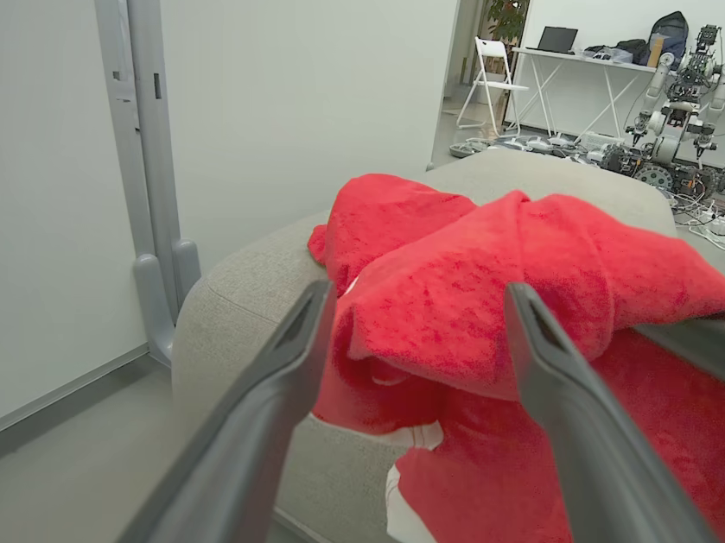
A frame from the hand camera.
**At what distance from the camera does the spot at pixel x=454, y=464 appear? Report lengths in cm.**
16

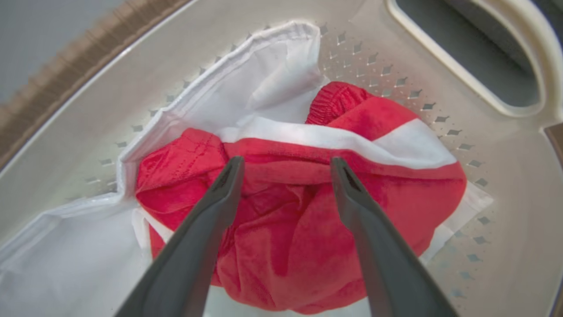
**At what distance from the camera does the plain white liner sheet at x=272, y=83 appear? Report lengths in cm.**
17

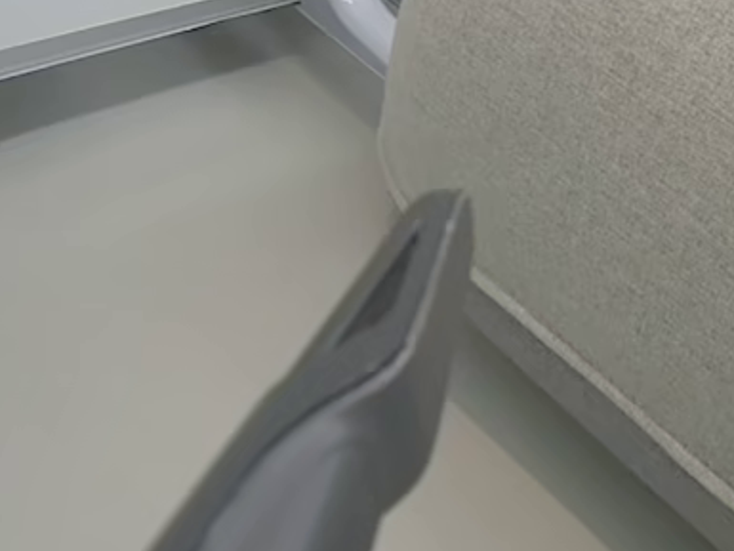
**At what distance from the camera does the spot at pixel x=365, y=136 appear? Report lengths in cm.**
69

